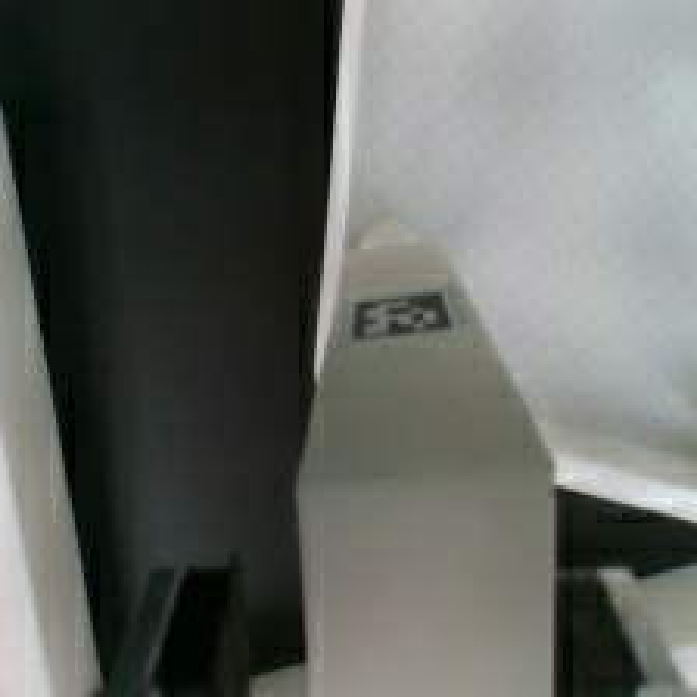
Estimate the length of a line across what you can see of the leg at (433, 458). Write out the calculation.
Physical size ≈ 3.1 cm
Edges: (306, 458), (549, 458)
Size in pixels = 549 - 306 = 243 px
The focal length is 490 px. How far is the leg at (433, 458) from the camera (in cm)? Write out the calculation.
Distance from the camera = focal length * physical size / size in pixels = 490 * 3.1 / 243 = 6.3 cm
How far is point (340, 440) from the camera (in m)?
0.070
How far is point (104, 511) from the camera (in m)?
0.209
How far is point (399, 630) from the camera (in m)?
0.062
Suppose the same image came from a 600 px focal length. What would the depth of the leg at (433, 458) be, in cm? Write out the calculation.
Distance from the camera = focal length * physical size / size in pixels = 600 * 3.1 / 243 = 7.7 cm
